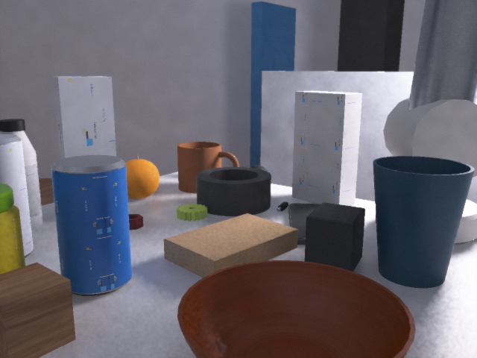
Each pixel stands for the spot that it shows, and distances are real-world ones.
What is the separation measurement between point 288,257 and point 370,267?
3.48 inches

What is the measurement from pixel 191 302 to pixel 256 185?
1.112 feet

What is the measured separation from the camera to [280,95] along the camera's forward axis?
112.8 centimetres

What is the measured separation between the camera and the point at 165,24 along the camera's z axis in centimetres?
313.3

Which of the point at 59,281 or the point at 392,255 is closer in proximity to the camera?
the point at 59,281

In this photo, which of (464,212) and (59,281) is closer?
(59,281)

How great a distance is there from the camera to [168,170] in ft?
11.07

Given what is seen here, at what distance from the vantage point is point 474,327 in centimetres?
37.5

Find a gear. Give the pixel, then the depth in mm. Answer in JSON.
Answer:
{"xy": [191, 212], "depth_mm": 633}

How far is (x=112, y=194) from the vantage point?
16.09 inches

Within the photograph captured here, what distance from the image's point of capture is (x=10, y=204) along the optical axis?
0.36 metres

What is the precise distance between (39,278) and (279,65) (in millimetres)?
2383

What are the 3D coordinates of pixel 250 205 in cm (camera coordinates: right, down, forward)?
(1.8, 3.8, 65.6)

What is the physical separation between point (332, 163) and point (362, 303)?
1.160 ft

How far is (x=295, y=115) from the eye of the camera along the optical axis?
0.72 metres

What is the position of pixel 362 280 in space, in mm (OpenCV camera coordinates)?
(96, 79, 355)

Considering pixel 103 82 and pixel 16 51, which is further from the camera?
pixel 16 51

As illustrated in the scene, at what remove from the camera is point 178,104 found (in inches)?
128.21

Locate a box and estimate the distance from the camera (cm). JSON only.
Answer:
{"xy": [326, 146], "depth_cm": 68.4}
